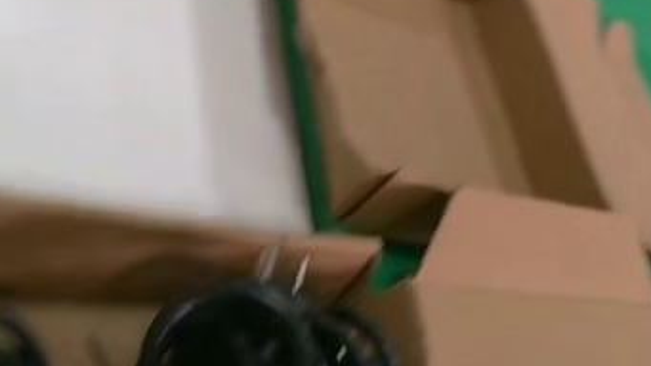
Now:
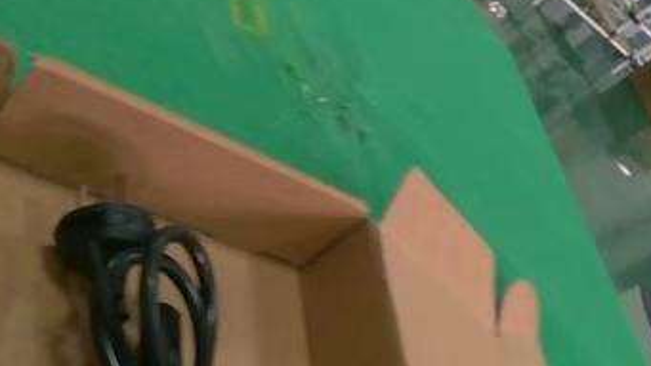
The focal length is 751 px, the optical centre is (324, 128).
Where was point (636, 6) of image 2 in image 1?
out of view
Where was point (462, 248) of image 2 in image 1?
out of view
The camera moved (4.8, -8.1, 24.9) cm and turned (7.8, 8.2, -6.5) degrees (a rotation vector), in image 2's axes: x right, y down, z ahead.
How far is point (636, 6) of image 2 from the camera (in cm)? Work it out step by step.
Match in image 1: out of view, so can't triangulate
Depth by eye ≈ 520.0 cm
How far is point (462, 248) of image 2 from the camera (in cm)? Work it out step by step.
Match in image 1: out of view, so can't triangulate
Depth by eye ≈ 44.8 cm
